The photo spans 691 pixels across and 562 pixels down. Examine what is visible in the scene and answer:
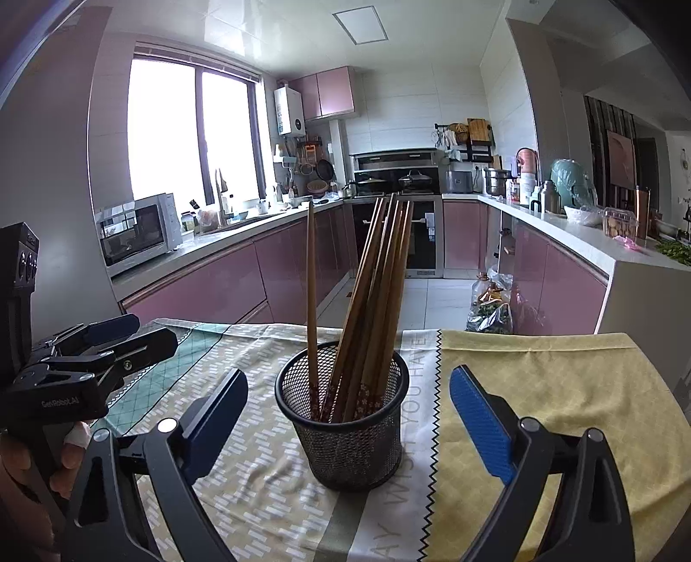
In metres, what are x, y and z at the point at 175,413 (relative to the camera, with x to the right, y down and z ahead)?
(-0.214, 0.142, 0.258)

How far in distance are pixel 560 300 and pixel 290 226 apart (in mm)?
1445

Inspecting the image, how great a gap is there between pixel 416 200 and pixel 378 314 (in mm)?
2241

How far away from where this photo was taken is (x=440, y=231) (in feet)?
7.29

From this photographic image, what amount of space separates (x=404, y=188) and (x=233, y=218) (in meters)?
1.53

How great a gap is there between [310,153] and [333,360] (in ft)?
9.50

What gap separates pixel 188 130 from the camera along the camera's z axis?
4.407 feet

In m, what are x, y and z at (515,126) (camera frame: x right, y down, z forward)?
(1.307, -1.344, 1.429)

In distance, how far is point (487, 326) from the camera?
3.848 ft

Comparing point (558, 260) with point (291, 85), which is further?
point (291, 85)

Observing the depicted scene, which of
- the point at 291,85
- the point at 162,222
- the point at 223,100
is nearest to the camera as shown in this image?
the point at 162,222

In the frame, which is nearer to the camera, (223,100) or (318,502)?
(318,502)

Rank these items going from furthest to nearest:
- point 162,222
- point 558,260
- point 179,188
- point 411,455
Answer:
point 179,188
point 162,222
point 558,260
point 411,455

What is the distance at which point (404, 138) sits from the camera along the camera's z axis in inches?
94.51

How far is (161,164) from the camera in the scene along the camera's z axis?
3.920 feet

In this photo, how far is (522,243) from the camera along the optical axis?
1.02m

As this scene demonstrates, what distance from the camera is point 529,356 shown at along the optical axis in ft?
0.91

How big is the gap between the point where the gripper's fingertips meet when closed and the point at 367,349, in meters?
0.06

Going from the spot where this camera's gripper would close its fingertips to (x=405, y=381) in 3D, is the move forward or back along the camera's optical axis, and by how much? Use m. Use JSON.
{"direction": "forward", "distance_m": 0.028}

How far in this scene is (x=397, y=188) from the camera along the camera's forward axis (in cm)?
234.8

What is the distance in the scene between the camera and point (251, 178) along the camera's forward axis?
7.145 ft

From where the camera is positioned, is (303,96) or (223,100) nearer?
(223,100)

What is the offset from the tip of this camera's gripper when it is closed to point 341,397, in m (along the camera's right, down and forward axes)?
(-0.006, 0.036, 0.058)

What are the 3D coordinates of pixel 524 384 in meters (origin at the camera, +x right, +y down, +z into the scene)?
(0.201, 0.096, 0.241)

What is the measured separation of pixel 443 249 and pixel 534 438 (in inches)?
95.82

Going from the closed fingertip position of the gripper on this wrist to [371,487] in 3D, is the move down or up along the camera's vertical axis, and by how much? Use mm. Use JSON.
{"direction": "down", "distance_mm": 114}

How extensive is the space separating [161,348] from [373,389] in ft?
0.47
